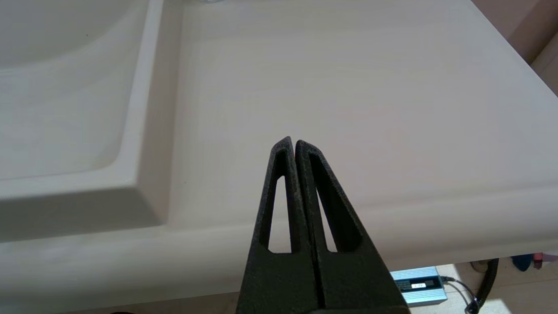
The estimated depth of the spot at pixel 470,281 from the camera is 1015 mm.
The spot at pixel 127,165 and the spot at pixel 90,54 sit about 296 mm from each other.
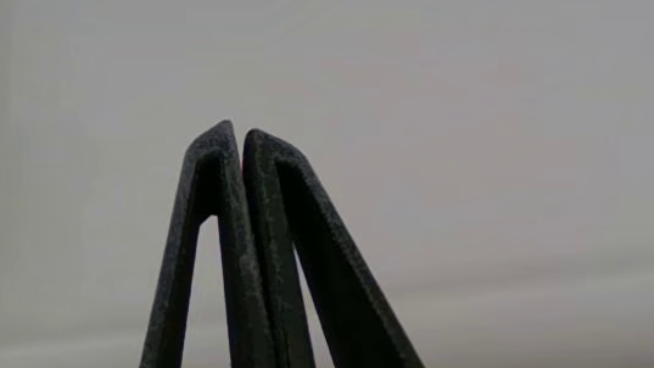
The estimated depth of the spot at pixel 233,3 from the camera is 336 mm.
The spot at pixel 605,244 and the spot at pixel 403,212 sit about 68 mm from each other.
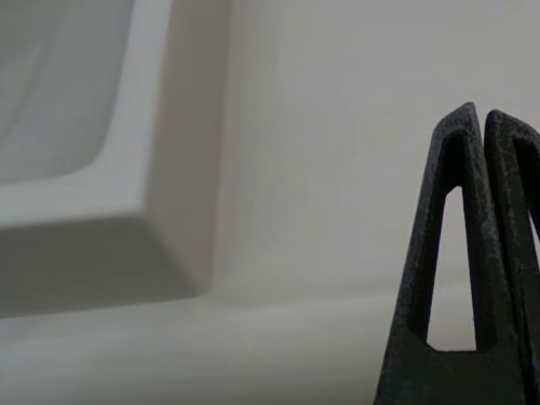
The estimated depth of the spot at pixel 70,247 from the camera is 238 mm.
The spot at pixel 272,399 and the spot at pixel 237,399 sit about 12 mm from each other.
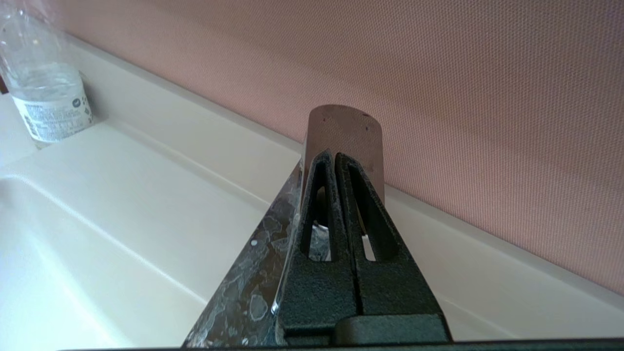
The estimated depth of the spot at pixel 270,246 from the camera is 157 mm.
The spot at pixel 194,254 and the spot at pixel 230,234 sit about 35 mm from each other.
